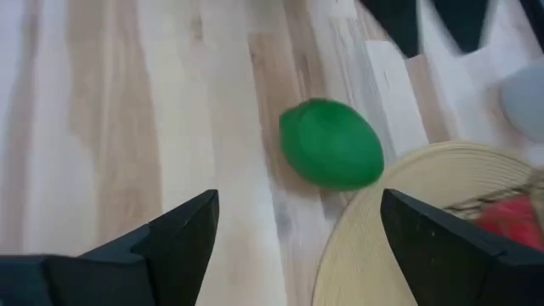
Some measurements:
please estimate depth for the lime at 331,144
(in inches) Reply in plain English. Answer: Measured from the camera, the lime at 331,144 is 8.0 inches away.
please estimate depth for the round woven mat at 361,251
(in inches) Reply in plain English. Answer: Measured from the camera, the round woven mat at 361,251 is 9.4 inches away.
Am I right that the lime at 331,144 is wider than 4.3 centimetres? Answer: Yep
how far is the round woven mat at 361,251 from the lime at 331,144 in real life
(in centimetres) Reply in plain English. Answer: Measured in 3D, the distance from the lime at 331,144 to the round woven mat at 361,251 is 10.3 centimetres.
